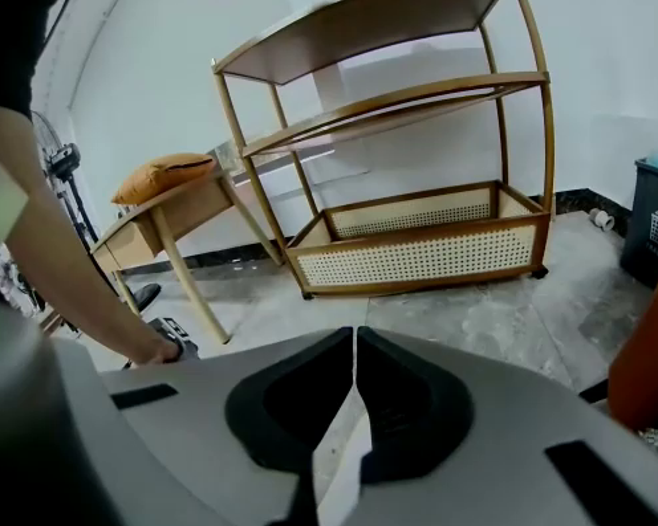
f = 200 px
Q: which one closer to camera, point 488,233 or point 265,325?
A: Point 488,233
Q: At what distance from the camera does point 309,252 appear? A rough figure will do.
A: 0.50 m
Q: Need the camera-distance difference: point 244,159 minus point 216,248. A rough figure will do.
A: -0.62 m
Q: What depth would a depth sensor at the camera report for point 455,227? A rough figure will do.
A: 0.33 m
